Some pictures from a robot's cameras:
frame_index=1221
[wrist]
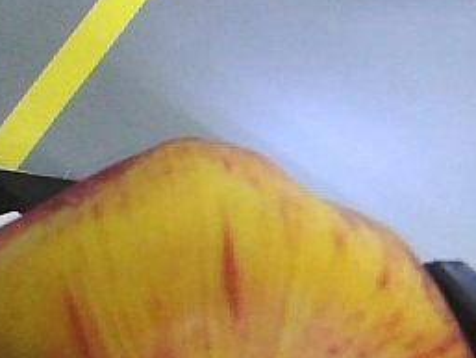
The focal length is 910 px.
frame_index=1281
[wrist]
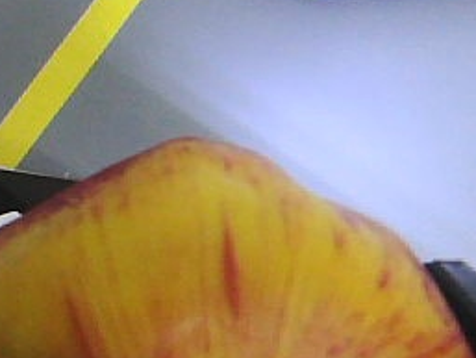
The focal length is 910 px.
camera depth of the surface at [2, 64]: 1151 millimeters
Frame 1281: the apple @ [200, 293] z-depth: 90 millimeters
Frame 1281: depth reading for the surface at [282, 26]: 1107 millimeters
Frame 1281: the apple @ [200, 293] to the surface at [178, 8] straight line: 1070 millimeters
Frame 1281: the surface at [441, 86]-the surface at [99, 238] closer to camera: the surface at [99, 238]
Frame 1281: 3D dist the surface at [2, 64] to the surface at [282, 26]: 359 millimeters
